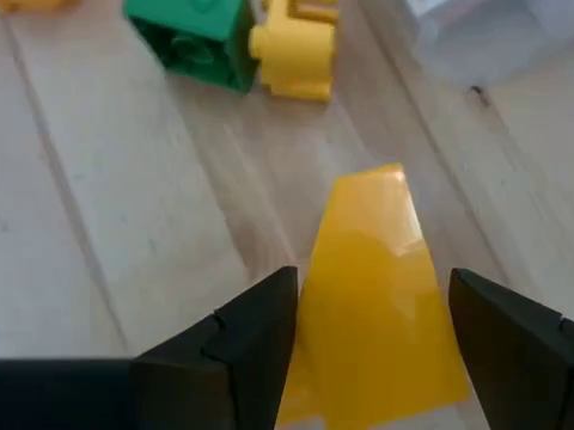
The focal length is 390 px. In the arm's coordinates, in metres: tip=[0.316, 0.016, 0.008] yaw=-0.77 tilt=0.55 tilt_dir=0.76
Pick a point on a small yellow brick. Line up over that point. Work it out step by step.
Small yellow brick: at (378, 292)
Spot straight below the gripper: (375, 282)
Offset right in the image ≈ 0.000 m
Offset up in the image ≈ -0.003 m
Image right, in the arm's axes = (cos(yaw), sin(yaw)) = (cos(-0.77), sin(-0.77)) = (0.718, -0.696)
Image up, in the arm's axes = (-sin(yaw), cos(yaw)) = (0.696, 0.718)
Move = offset right · image right + offset up · image up = 0.000 · (0.718, -0.696) + (-0.003) · (0.696, 0.718) = (-0.002, -0.002) m
New position = tip + move = (0.316, 0.016) + (-0.002, -0.002) = (0.314, 0.014) m
Length of the move = √((-0.002)² + (-0.002)²) = 0.003 m
Lined up to begin with (within 0.02 m)? 0.003 < 0.02, so yes
